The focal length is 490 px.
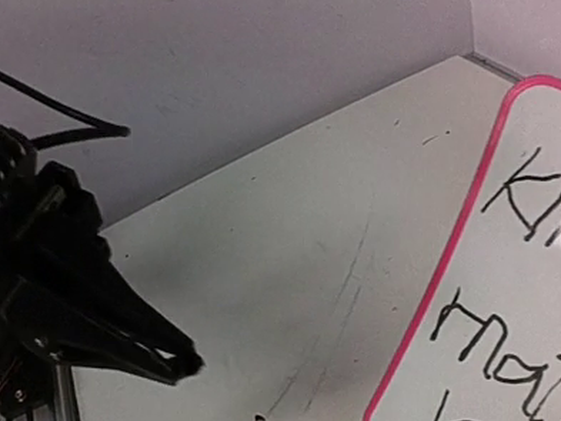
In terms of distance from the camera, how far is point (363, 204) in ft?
1.856

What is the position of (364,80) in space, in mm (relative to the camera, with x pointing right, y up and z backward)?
(133, 204, -750)

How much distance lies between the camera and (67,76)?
556 millimetres

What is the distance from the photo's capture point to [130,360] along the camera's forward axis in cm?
19.1

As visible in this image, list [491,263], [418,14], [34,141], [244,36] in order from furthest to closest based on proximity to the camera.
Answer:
[418,14], [244,36], [34,141], [491,263]

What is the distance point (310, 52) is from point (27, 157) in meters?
0.595

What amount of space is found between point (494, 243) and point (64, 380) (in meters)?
0.453

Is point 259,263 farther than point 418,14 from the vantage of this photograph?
No

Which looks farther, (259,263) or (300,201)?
(300,201)

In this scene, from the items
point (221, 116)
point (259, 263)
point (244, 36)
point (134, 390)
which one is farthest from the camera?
point (221, 116)

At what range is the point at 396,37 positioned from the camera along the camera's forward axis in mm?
732

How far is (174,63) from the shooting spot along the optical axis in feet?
2.007

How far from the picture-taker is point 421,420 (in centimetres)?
29.8

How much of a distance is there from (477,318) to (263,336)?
24.8 centimetres

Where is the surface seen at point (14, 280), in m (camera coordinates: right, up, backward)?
(-0.111, -0.028, -0.184)

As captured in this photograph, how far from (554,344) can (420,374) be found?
0.098 metres

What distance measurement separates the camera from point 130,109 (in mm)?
615

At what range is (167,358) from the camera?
0.209 metres

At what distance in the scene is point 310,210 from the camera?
0.582m

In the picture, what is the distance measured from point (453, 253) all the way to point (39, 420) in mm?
437

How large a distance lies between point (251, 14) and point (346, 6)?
0.145 m

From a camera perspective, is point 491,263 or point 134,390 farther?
point 134,390

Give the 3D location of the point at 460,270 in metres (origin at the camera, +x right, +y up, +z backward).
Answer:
(0.108, -0.035, -0.281)
